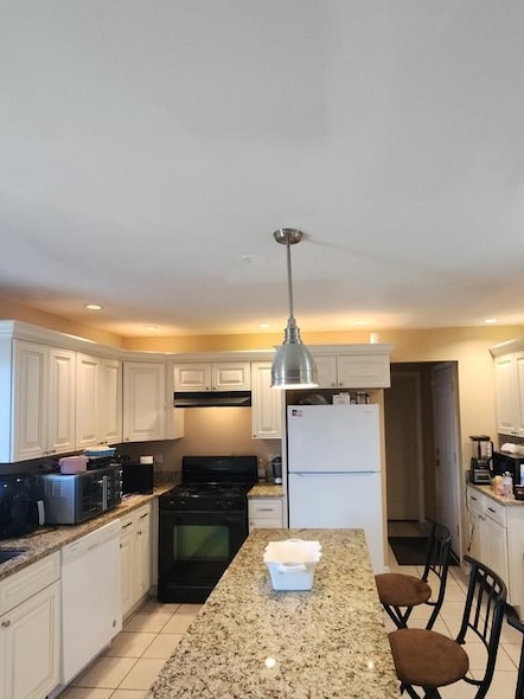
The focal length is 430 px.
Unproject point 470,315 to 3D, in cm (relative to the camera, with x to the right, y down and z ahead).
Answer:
(186, -28, 368)

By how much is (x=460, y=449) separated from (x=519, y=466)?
798 mm

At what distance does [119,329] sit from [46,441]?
1.62 metres

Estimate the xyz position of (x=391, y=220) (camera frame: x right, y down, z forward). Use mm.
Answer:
(562, -538, 1832)

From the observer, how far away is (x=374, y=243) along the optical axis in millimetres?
2086

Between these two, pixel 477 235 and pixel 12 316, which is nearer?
pixel 477 235

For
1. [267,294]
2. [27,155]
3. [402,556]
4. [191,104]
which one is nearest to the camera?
[191,104]

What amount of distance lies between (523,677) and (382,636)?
449 mm

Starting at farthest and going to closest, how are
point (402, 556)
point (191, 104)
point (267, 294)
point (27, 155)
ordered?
point (402, 556)
point (267, 294)
point (27, 155)
point (191, 104)

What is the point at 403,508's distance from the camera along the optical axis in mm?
5745

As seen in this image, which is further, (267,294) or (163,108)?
(267,294)

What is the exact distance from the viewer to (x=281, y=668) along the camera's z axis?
121cm

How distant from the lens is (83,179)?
61.2 inches

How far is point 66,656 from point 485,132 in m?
3.22

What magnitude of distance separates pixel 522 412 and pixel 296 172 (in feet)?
10.2

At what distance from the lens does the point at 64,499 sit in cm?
280

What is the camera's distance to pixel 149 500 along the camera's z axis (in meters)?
3.68

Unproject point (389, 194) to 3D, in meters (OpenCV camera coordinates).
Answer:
(0.48, -0.57, 1.61)

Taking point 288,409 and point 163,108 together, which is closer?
point 163,108

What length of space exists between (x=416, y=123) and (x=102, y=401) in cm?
324

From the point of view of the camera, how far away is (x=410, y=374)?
605cm

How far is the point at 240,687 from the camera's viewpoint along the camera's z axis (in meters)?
1.13

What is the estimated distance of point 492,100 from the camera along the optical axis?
1.10 metres
